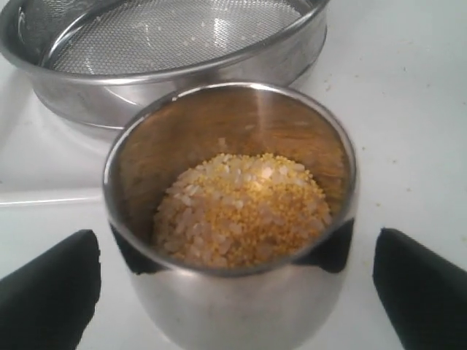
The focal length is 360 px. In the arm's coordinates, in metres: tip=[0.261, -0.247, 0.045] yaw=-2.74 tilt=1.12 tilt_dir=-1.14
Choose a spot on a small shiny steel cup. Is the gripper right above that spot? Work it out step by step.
Small shiny steel cup: pixel (270, 306)
Spot straight below the gripper: (237, 254)
Offset right in the picture ≈ 0.008 m
Offset up in the picture ≈ -0.026 m
Picture right, in the arm's axes = (cos(yaw), sin(yaw)) = (cos(-2.74), sin(-2.74)) = (-0.920, -0.391)
Picture up, in the arm's axes = (-sin(yaw), cos(yaw)) = (0.391, -0.920)
Move = offset right * picture right + offset up * picture up = 0.008 * (-0.920, -0.391) + (-0.026) * (0.391, -0.920) = (-0.018, 0.021) m
Goal = tip + move = (0.261, -0.247) + (-0.018, 0.021) = (0.243, -0.226) m
Length of the move = sqrt((-0.018)^2 + 0.021^2) = 0.028 m
Lined up (within 0.02 m)? 0.028 >= 0.02, so no
